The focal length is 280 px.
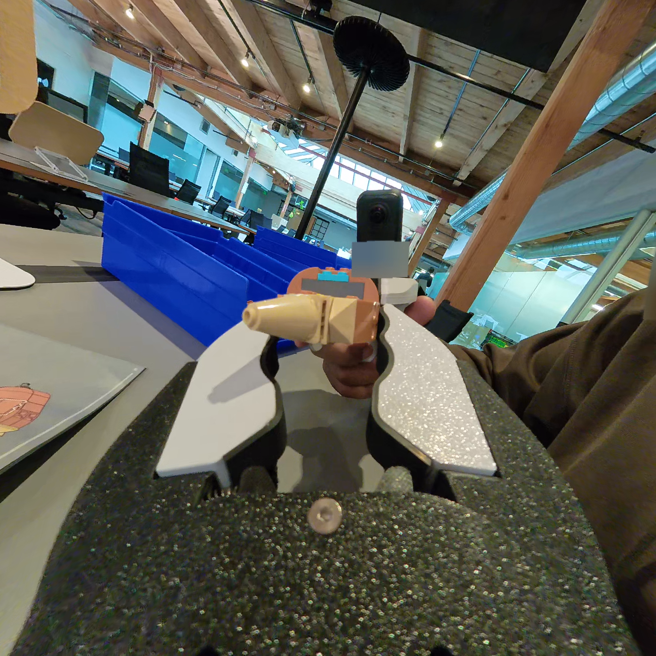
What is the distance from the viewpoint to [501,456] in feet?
0.21

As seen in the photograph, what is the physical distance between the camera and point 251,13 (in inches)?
143.45

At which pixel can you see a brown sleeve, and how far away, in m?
(585, 390), 0.287 m

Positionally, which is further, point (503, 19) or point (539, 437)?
point (503, 19)

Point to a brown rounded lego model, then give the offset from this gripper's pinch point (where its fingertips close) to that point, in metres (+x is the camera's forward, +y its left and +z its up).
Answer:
(355,321), offset (-0.046, -0.011, -0.007)

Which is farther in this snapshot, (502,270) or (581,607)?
(502,270)

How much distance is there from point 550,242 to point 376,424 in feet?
17.25

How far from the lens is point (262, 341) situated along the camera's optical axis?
0.331 ft

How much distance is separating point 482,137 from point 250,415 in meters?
5.06

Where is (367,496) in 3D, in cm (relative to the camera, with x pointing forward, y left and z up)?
(5.3, -0.8, -3.3)

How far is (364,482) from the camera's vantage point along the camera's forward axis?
23.9 centimetres

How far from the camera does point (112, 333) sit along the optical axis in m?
0.27

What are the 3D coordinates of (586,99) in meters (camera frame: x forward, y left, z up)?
(1.369, -1.288, 1.135)

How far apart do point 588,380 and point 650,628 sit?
0.629ft

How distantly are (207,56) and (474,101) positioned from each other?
188.73 inches

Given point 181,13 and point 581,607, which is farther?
point 181,13

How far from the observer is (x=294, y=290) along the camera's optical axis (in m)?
0.13

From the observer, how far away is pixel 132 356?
25.6 cm

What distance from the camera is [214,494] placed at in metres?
0.06
